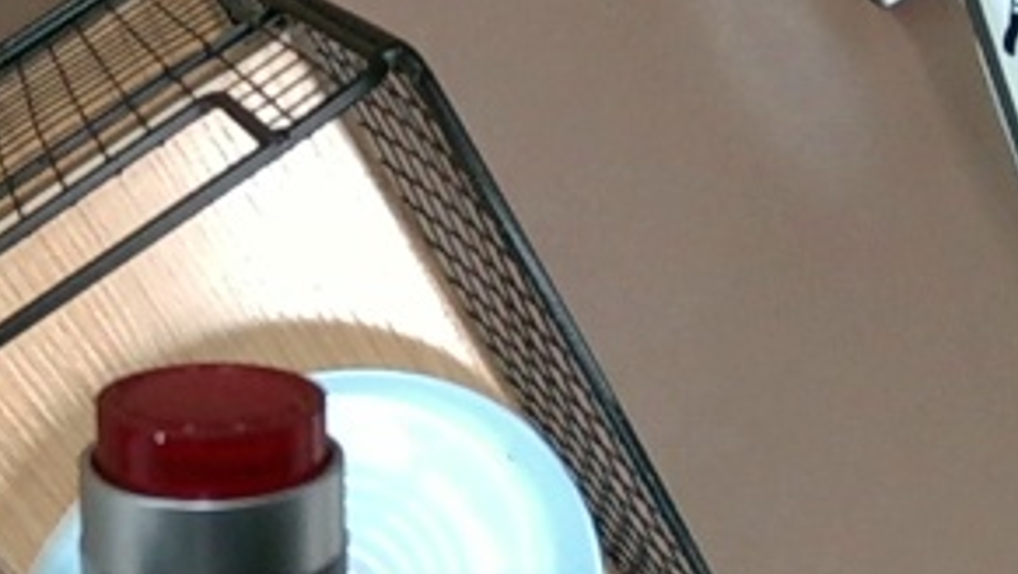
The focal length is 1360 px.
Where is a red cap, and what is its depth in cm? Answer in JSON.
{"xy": [194, 432], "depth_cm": 12.7}
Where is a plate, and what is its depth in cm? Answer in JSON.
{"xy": [474, 537], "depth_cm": 42.3}
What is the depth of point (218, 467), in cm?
12.7
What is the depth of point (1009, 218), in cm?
64.3
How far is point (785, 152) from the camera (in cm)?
59.6
